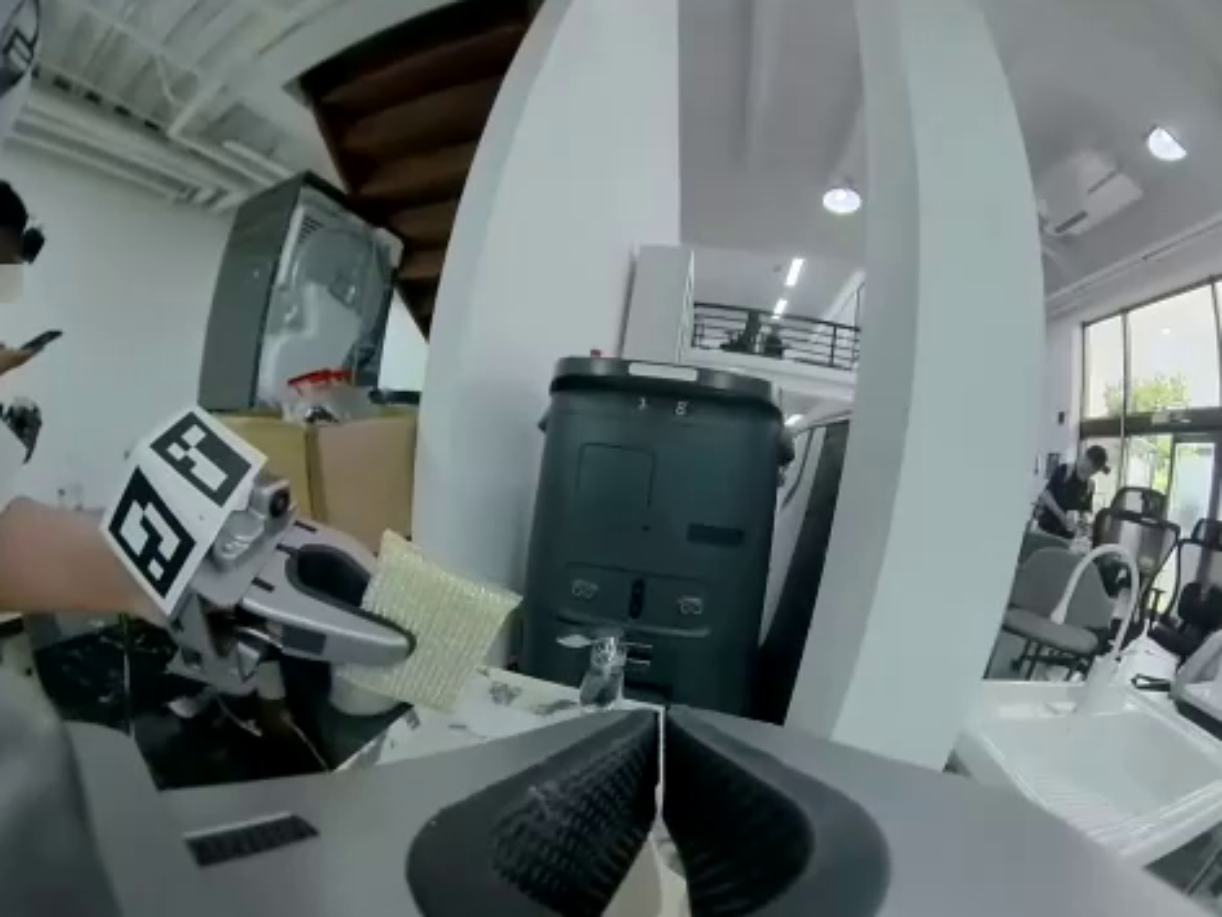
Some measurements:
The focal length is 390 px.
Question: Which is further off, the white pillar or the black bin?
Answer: the black bin

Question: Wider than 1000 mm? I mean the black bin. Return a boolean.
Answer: false

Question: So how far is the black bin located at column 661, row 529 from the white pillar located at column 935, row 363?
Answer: 572 mm

